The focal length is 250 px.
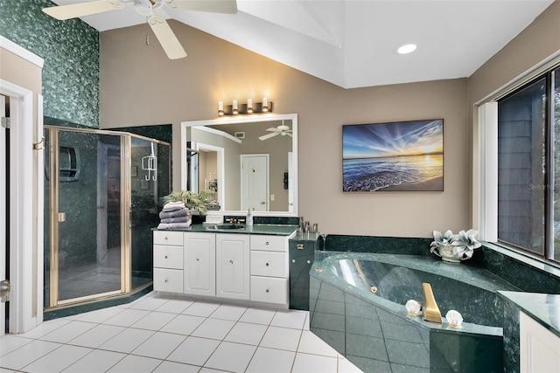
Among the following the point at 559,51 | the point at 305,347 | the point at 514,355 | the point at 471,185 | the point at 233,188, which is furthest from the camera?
the point at 233,188

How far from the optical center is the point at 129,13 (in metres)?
3.23

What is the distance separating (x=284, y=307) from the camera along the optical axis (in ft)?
8.60

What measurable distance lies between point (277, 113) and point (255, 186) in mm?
926

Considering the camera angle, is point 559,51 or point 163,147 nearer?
point 559,51

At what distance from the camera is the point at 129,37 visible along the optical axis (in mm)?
3482

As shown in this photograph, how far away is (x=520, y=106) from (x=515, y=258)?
1.22m

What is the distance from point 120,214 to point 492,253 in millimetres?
3720

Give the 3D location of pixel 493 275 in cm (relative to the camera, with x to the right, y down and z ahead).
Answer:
(177, 74, 212)

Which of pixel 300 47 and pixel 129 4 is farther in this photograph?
pixel 300 47

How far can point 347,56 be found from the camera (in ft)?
6.92

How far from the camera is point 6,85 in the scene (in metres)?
2.08

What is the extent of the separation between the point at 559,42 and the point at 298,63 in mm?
1906

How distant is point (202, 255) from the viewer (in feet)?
9.21

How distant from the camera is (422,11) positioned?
155cm

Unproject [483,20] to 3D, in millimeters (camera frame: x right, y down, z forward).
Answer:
(1327, -1084, 1658)

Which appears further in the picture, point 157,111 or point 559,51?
point 157,111

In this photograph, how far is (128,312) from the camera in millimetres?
2613

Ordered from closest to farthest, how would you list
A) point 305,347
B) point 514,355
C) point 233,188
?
point 514,355 < point 305,347 < point 233,188

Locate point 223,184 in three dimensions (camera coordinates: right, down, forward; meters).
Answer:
(-0.72, -0.02, 3.23)

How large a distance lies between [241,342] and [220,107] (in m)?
2.56

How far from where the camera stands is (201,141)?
130 inches

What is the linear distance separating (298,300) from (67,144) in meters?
2.84
